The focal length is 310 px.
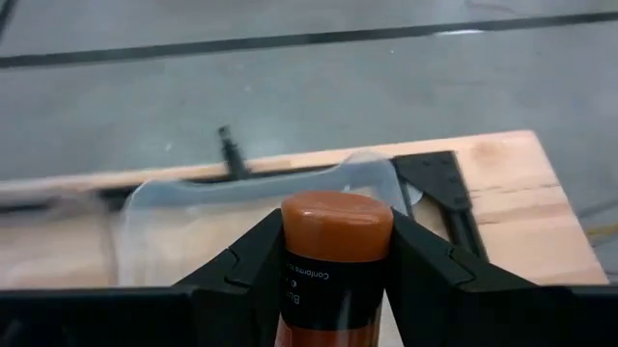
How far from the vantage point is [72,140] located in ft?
4.19

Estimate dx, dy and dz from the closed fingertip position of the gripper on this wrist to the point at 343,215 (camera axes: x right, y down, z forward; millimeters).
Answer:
(-1, -6, -25)

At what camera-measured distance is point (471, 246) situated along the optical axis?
0.28 m

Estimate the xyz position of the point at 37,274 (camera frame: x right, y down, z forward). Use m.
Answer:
(-0.243, 0.093, 0.279)

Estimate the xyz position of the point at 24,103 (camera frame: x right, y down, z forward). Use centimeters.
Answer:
(-123.5, -29.1, 135.5)

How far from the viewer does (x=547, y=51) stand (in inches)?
60.87

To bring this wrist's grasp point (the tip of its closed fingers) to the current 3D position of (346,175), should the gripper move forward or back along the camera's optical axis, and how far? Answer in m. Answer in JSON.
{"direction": "forward", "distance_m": 0.191}

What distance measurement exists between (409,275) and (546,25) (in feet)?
6.98

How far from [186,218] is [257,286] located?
26.1 cm

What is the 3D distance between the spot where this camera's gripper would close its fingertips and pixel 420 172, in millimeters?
216

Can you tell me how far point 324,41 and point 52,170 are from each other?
4.233ft

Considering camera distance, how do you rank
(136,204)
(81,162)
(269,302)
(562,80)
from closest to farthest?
(269,302)
(136,204)
(81,162)
(562,80)

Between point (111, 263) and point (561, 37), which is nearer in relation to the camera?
point (111, 263)

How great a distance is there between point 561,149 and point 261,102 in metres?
1.28

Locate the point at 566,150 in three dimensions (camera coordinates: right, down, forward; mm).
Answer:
(1075, -81, 1293)

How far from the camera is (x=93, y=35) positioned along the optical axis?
5.081 ft

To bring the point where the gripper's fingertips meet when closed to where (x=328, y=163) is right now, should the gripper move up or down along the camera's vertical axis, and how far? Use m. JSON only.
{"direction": "up", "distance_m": 0.026}

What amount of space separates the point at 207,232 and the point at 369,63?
1367mm

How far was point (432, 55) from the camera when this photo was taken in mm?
1510

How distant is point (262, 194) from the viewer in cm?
29.9

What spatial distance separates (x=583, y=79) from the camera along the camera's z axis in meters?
1.47

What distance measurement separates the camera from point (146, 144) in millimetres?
1275

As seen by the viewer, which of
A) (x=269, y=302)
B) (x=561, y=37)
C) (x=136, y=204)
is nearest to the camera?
(x=269, y=302)

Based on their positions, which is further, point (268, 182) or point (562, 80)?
point (562, 80)

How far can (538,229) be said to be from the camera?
303 millimetres

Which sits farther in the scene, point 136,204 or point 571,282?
point 571,282

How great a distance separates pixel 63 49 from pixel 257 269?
1954 mm
